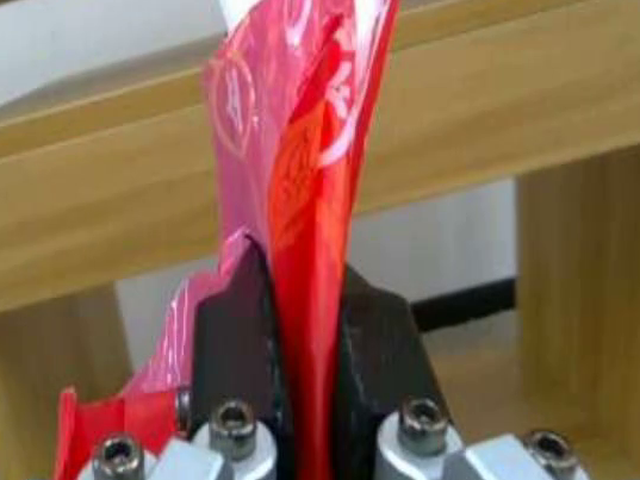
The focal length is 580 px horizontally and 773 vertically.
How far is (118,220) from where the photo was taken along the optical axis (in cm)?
34.3

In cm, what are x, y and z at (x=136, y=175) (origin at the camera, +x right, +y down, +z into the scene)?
(-11.2, -3.0, 34.0)

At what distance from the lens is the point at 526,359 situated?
29.78 inches

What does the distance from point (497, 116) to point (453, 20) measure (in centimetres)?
5.1

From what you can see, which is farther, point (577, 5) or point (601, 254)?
point (601, 254)

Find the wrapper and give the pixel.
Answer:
(309, 133)

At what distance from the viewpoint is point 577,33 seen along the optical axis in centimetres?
36.3

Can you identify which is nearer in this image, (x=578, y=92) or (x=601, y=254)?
(x=578, y=92)

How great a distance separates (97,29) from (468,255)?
2.308 feet

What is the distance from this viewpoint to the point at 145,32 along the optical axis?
2.977 feet

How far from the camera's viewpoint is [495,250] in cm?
109.5

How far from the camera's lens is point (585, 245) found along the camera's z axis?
2.203ft

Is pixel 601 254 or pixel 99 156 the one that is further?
pixel 601 254

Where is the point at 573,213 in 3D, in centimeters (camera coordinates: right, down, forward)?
(27.6, -2.1, 68.7)

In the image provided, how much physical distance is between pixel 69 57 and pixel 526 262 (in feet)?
2.363

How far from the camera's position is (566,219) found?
706 mm

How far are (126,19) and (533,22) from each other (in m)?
0.708

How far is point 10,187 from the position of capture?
0.322 m
